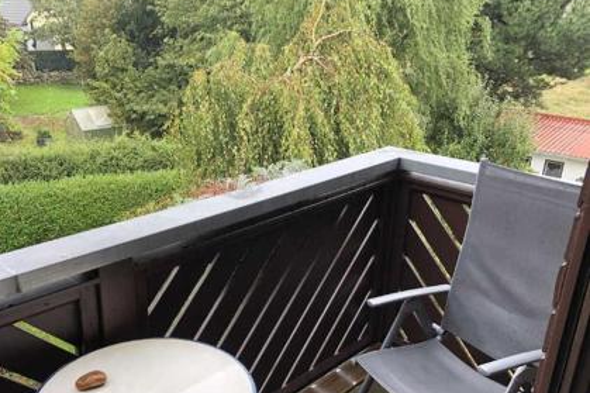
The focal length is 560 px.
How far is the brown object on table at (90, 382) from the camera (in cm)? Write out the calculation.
Opposite edges: (74, 385), (107, 376)
Physical size ≈ 7.4 cm
Size in pixels = √((107 - 74)² + (385 - 376)²) = 34 px
Depth = focal length · physical size / size in pixels = 560 · 7.4 / 34 = 121.9 cm
